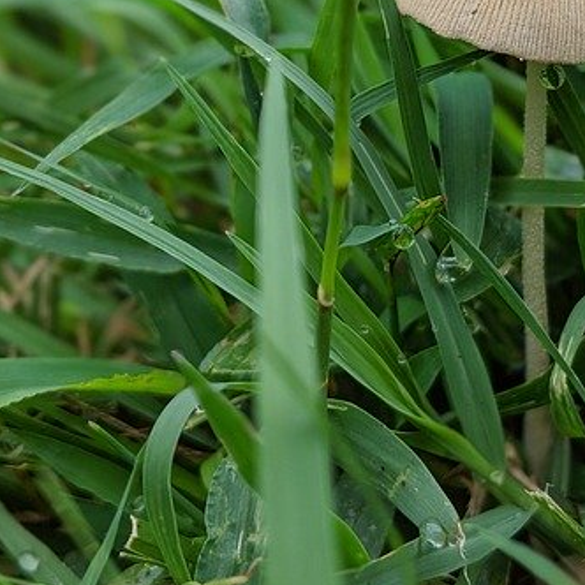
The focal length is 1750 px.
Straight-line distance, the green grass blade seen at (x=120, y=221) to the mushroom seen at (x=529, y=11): 53 mm.
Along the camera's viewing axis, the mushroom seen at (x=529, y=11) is 191 mm out.
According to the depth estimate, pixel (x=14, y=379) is 209 mm from the camera.
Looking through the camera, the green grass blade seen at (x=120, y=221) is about 203 mm away.
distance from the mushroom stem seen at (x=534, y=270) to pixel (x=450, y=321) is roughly 13 mm
